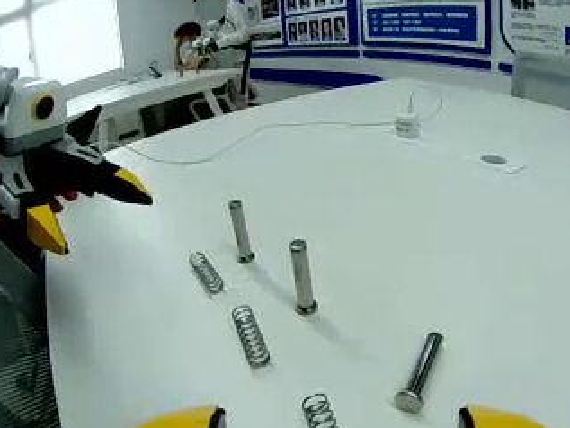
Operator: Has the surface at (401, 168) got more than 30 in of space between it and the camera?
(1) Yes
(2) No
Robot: (2)
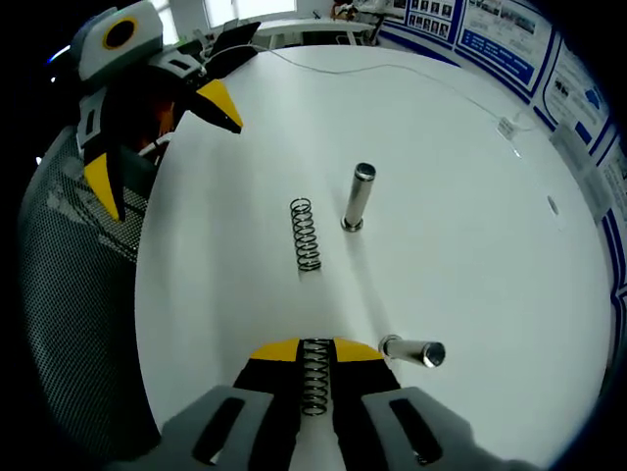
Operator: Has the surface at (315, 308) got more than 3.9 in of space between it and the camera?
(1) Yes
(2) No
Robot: (1)
